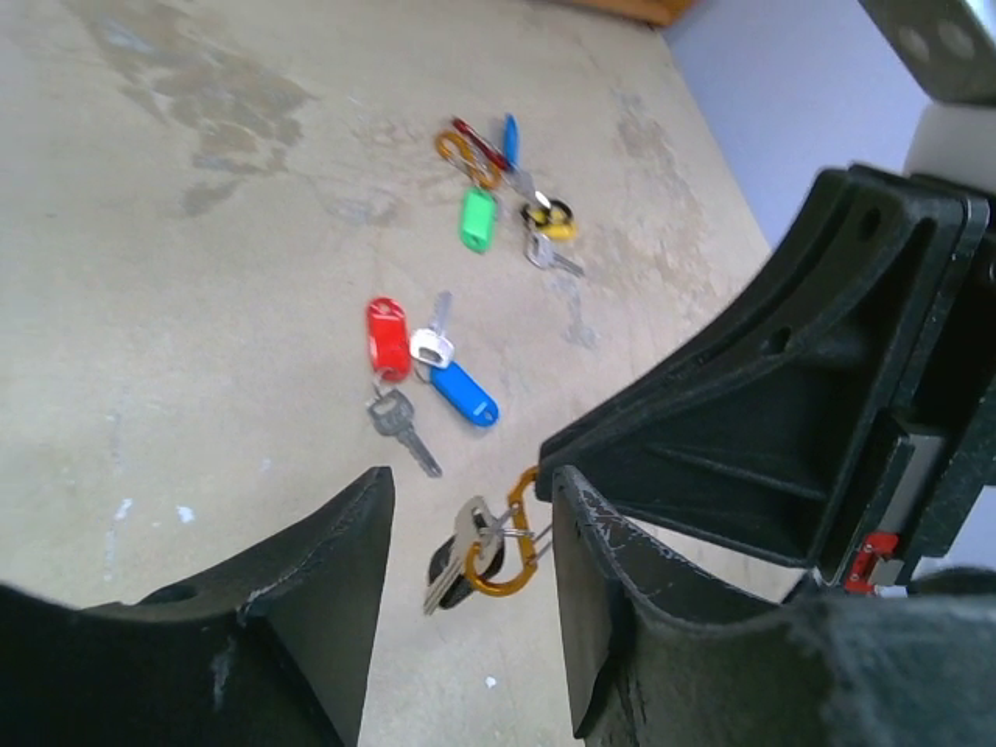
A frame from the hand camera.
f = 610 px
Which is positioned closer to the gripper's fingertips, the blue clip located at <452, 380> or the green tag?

blue clip

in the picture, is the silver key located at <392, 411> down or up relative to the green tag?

down

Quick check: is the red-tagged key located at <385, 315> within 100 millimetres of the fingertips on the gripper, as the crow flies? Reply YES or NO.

NO.

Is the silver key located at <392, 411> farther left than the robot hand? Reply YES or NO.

YES.

